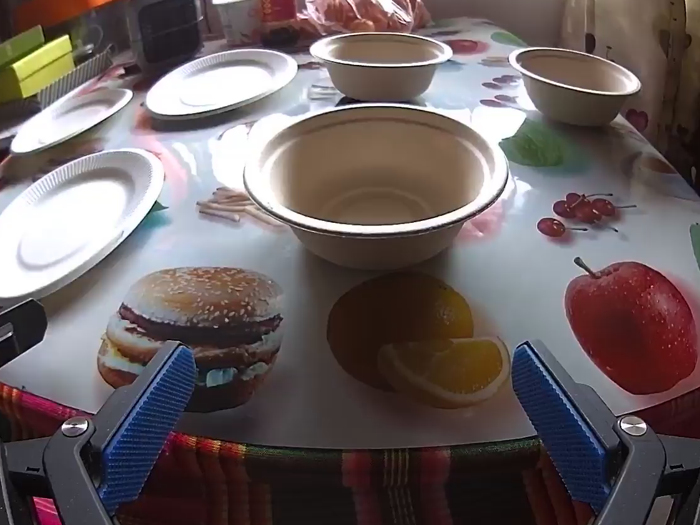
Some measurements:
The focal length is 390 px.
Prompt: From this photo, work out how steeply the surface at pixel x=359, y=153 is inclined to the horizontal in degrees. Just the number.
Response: 53

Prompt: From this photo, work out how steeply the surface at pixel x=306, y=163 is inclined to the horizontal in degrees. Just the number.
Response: 57

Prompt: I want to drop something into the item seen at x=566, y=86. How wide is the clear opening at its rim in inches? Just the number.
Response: 4.5

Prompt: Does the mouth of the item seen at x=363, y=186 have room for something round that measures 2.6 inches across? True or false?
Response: True.

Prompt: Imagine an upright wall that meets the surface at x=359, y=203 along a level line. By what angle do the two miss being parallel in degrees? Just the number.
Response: 84

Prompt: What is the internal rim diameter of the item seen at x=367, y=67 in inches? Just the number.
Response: 4.7

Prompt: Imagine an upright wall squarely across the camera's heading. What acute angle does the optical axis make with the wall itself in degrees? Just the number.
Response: 44

